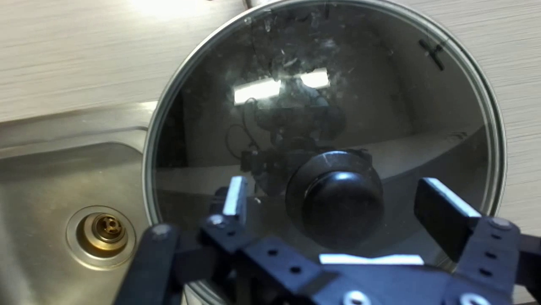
[INFO] Distance (the surface at 260,31, the surface at 350,286): 15.6 cm
[INFO] distance from the surface at 272,18 to the surface at 452,196: 13.6 cm
[INFO] range to the surface at 260,31: 18.7 cm
[INFO] farther from viewpoint the surface at 419,79 vs the surface at 350,286: The surface at 419,79
[INFO] the surface at 272,18 camera depth: 18.6 cm
